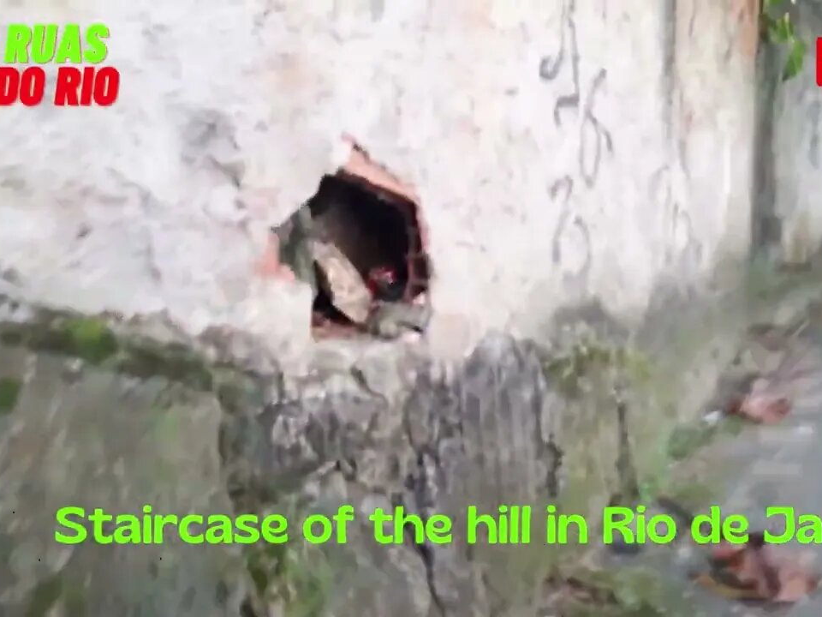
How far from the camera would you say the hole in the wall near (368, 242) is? about 2.91 m
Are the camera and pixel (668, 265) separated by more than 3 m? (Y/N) Y
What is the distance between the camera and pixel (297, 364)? about 2.71 m
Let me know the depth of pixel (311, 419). about 2.74 m
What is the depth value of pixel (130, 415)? about 2.52 m
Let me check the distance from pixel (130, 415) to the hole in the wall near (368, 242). about 0.62 m
